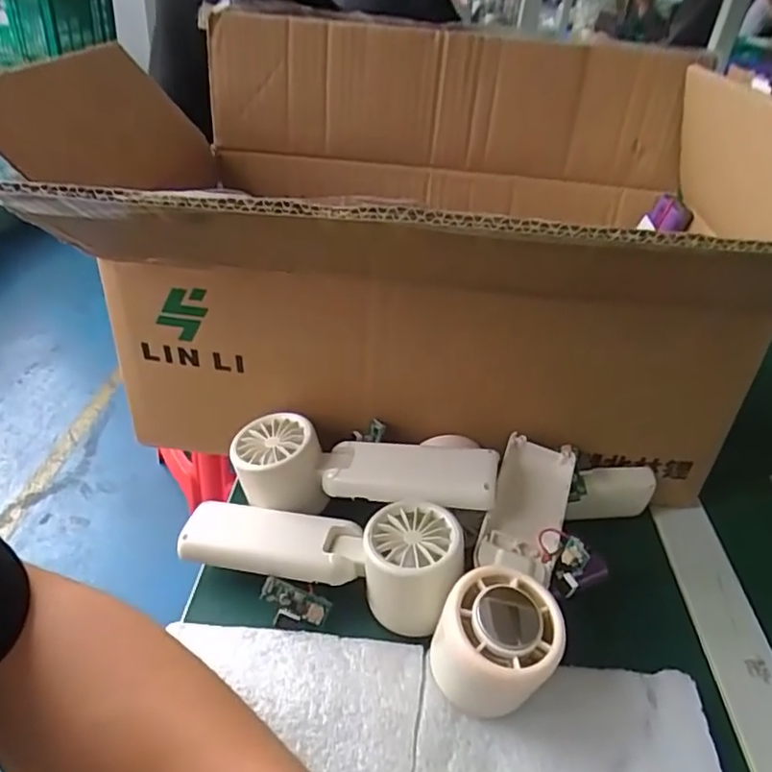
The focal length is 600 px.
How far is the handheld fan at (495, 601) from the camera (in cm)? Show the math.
Edge pixels: (568, 446), (466, 714)
Actual size ≈ 15.9 cm
Size in the image = sqrt((568 - 466)^2 + (714 - 446)^2) = 287 px
Depth = focal length * actual size / size in the image = 600 * 15.9 / 287 = 33.2 cm
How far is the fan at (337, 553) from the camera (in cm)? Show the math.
Edge pixels: (198, 506), (449, 594)
Actual size ≈ 15.4 cm
Size in the image = sqrt((449 - 198)^2 + (594 - 506)^2) = 266 px
Depth = focal length * actual size / size in the image = 600 * 15.4 / 266 = 34.7 cm
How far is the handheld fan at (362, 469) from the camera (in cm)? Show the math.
Edge pixels: (229, 453), (494, 489)
Actual size ≈ 16.6 cm
Size in the image = sqrt((494 - 229)^2 + (489 - 453)^2) = 267 px
Depth = focal length * actual size / size in the image = 600 * 16.6 / 267 = 37.3 cm
